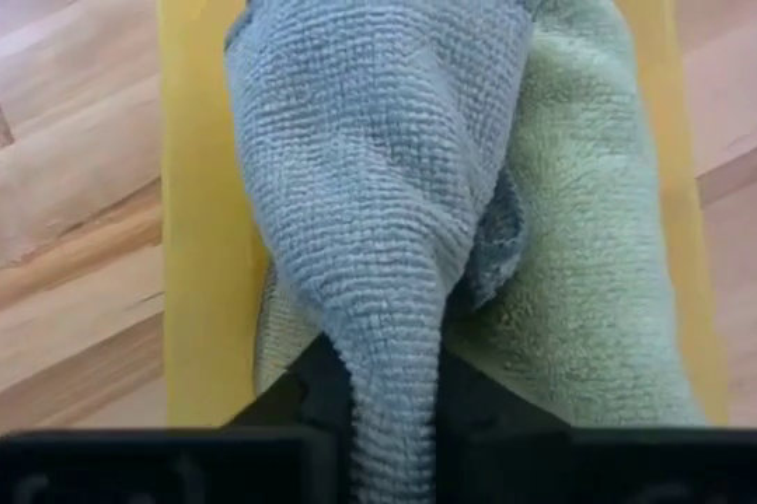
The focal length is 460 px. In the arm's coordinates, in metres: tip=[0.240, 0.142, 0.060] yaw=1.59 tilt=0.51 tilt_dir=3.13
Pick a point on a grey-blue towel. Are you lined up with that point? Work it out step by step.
Grey-blue towel: pixel (373, 182)
Going straight down, the gripper lands at: (353, 333)
Offset right in the picture ≈ -0.003 m
Offset up in the picture ≈ 0.025 m
Picture right, in the arm's axes = (cos(yaw), sin(yaw)) = (cos(1.59), sin(1.59)) = (-0.019, 1.000)
Picture up, in the arm's axes = (-sin(yaw), cos(yaw)) = (-1.000, -0.019)
Move = offset right × picture right + offset up × picture up = -0.003 × (-0.019, 1.000) + 0.025 × (-1.000, -0.019) = (-0.025, -0.003) m
New position = tip + move = (0.240, 0.142) + (-0.025, -0.003) = (0.215, 0.139) m
Distance to move = √((-0.025)² + (-0.003)²) = 0.025 m
Lined up (within 0.02 m)? 0.025 ≥ 0.02, so no
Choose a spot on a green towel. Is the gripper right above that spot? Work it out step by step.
Green towel: pixel (590, 252)
Going straight down, the gripper lands at: (353, 333)
Offset right in the picture ≈ 0.041 m
Offset up in the picture ≈ 0.015 m
Picture right, in the arm's axes = (cos(yaw), sin(yaw)) = (cos(1.59), sin(1.59)) = (-0.019, 1.000)
Picture up, in the arm's axes = (-sin(yaw), cos(yaw)) = (-1.000, -0.019)
Move = offset right × picture right + offset up × picture up = 0.041 × (-0.019, 1.000) + 0.015 × (-1.000, -0.019) = (-0.016, 0.041) m
New position = tip + move = (0.240, 0.142) + (-0.016, 0.041) = (0.224, 0.183) m
Distance to move = √((-0.016)² + 0.041²) = 0.044 m
Lined up (within 0.02 m)? 0.044 ≥ 0.02, so no
